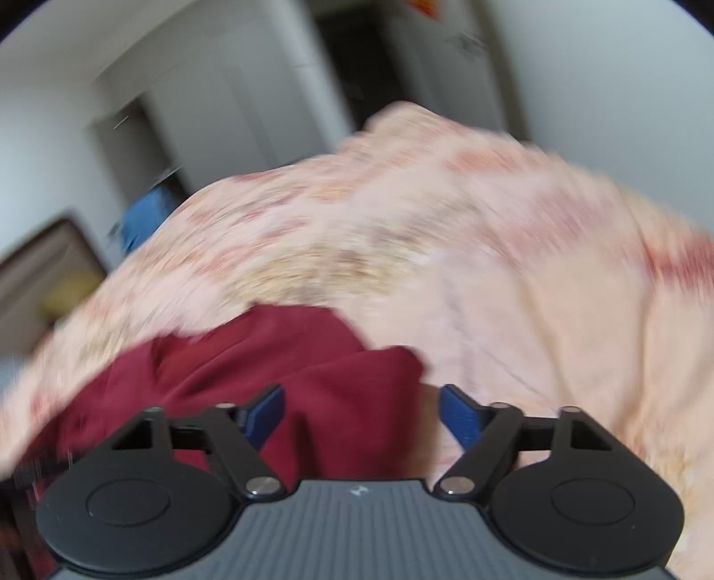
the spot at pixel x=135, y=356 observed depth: 37.0 cm.
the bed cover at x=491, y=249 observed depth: 25.3 cm.
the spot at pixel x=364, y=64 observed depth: 322.4 cm.
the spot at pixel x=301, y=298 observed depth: 33.5 cm.
